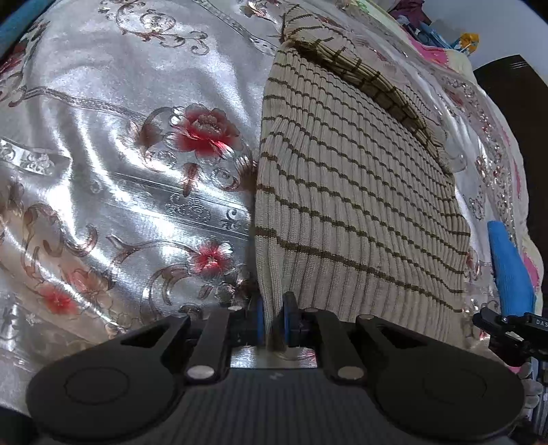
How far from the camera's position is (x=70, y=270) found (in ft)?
0.321

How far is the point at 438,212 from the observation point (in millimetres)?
300

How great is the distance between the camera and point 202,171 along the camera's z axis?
15.2cm

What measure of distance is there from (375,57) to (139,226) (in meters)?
0.492

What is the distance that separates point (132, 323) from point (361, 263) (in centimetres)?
15.6

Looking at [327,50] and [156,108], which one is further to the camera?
[327,50]

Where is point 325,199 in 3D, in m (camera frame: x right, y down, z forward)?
(0.038, -0.029, 0.187)

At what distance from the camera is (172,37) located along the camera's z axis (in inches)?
6.58

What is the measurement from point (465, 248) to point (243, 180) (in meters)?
0.324

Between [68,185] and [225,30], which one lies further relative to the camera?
[225,30]

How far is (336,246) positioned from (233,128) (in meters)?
0.115

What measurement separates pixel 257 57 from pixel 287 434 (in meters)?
0.289

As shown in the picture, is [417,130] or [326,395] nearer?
[326,395]

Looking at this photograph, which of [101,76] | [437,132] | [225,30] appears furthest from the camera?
[437,132]

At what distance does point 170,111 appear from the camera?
15.1 cm

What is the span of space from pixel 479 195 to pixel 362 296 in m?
0.529

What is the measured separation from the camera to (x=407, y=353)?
0.063 m

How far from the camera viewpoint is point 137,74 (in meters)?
0.143

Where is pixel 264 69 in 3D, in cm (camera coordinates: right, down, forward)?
(-1.0, -17.0, 21.8)

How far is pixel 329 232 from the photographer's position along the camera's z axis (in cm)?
17.8

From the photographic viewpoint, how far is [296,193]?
17.6 centimetres

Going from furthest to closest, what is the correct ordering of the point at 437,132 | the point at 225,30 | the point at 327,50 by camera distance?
the point at 437,132 > the point at 327,50 > the point at 225,30

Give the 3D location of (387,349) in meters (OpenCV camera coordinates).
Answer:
(0.034, 0.034, 0.067)
